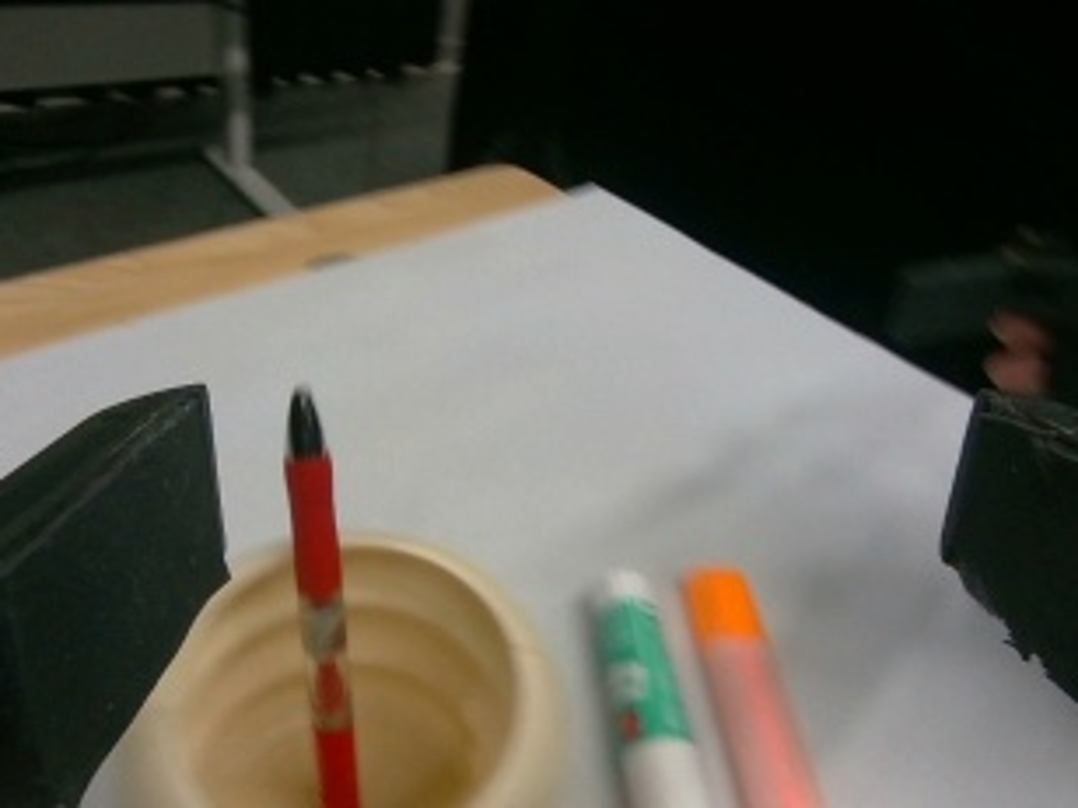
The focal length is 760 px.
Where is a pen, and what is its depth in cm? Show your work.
Position in the image: (628, 655)
Opposite edges: (609, 700), (677, 685)
Size in pixels = √((677 - 609)² + (700 - 685)²) = 70 px
Real size ≈ 2.5 cm
Depth = focal length × real size / size in pixels = 760 × 2.5 / 70 = 27.1 cm
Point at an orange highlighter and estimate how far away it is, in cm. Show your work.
Position in the image: (764, 757)
Opposite edges: (711, 700), (778, 681)
Size in pixels = √((778 - 711)² + (700 - 681)²) = 70 px
Real size ≈ 2.7 cm
Depth = focal length × real size / size in pixels = 760 × 2.7 / 70 = 29.3 cm
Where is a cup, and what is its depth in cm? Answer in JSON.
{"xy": [456, 690], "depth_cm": 21.9}
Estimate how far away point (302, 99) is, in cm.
229.6
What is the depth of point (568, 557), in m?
0.341
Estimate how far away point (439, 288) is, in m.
0.490
